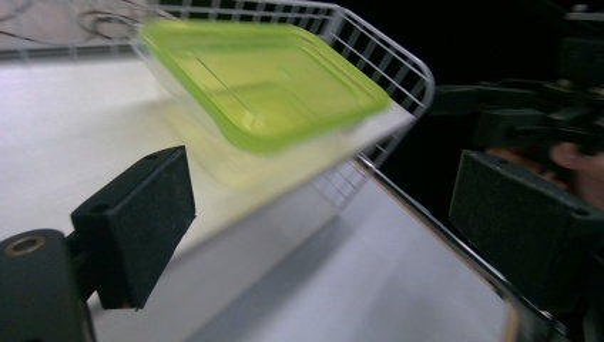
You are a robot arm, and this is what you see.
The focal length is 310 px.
Q: Camera-to-pixel column 401, row 211 range?
A: 590 mm
Q: Can you tell how far pixel column 416, row 257 is from the camera?
A: 518 mm
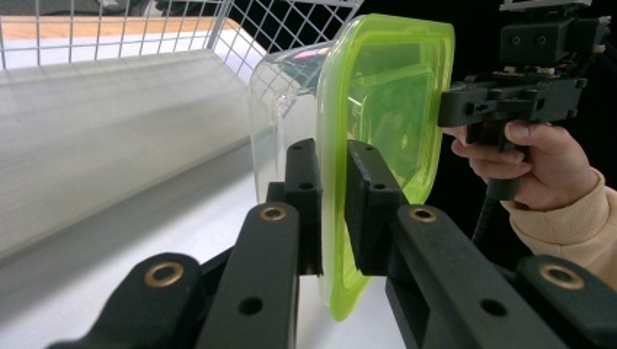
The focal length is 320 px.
Q: Camera-to-pixel column 21, row 134 range?
A: 257 mm
Q: Can you tell how far pixel column 80, row 37 is from the camera?
A: 369 mm
